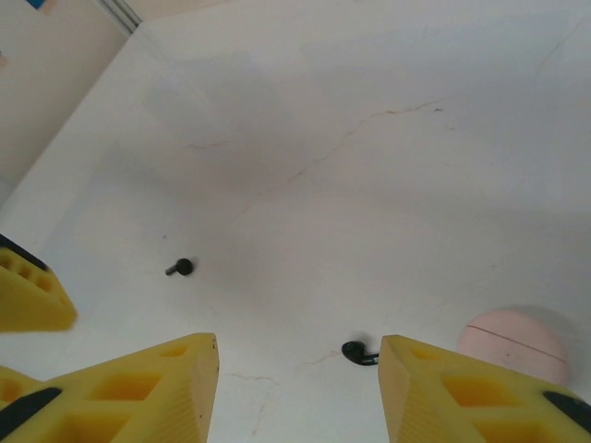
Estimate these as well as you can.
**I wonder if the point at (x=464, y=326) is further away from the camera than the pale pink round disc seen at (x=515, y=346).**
yes

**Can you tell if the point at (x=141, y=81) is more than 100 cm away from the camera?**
no

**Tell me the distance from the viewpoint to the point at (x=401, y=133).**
30.6 cm

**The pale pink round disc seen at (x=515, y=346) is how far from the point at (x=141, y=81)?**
64.9 cm

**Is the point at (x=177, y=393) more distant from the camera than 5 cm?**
yes

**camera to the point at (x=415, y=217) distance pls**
26.5 cm

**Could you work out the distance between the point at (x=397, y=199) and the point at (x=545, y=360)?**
14.0 cm

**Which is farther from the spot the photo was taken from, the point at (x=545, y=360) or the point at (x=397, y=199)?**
the point at (x=397, y=199)

